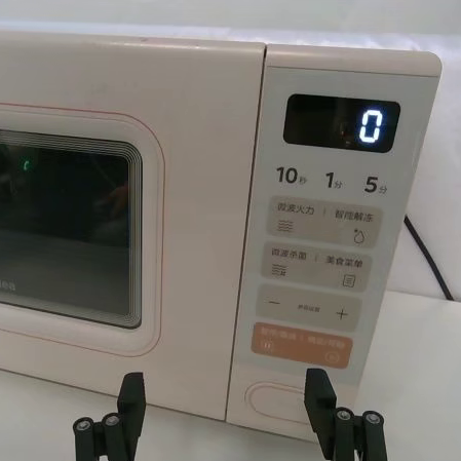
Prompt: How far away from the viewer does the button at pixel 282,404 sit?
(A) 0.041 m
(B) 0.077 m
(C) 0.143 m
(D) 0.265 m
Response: D

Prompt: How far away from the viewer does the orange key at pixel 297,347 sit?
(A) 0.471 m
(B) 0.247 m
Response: B

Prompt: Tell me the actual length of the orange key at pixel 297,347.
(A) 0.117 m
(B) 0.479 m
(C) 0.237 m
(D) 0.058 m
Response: D

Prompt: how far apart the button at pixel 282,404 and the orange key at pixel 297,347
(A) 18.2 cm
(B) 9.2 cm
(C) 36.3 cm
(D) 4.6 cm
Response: D

